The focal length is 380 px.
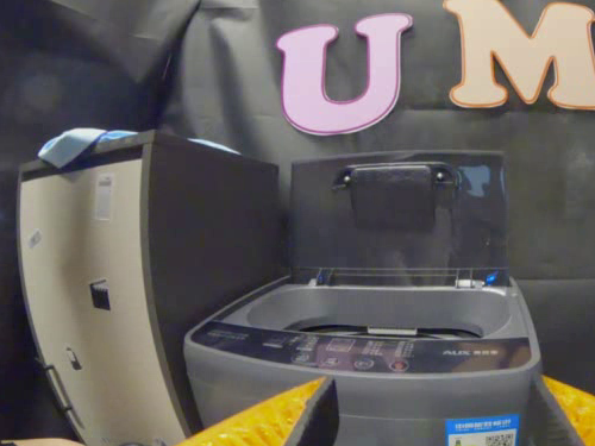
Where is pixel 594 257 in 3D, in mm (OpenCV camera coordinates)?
(581, 83, 593)

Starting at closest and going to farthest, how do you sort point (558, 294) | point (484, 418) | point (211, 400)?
point (484, 418) → point (211, 400) → point (558, 294)

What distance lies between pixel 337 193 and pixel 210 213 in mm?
339

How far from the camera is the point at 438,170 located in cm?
71.3

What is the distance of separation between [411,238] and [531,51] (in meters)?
0.536

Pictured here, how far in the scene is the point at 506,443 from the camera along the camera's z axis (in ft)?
0.888

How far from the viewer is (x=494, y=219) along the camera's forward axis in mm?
671

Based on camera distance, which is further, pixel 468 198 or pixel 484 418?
pixel 468 198

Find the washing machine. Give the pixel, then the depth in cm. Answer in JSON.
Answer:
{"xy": [386, 432], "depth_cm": 31.2}

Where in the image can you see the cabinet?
[76,314]

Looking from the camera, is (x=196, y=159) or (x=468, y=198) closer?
(x=196, y=159)

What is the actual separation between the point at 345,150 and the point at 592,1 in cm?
73.6

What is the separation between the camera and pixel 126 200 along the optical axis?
1.432 ft

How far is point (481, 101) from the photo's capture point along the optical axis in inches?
26.67

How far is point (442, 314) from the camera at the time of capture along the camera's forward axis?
603mm

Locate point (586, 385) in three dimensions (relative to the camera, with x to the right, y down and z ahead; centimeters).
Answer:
(60.2, 44.0, 60.2)

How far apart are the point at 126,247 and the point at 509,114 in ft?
2.387

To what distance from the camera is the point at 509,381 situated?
0.279 metres

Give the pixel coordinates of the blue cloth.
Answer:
(83,143)

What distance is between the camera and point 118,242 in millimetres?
447
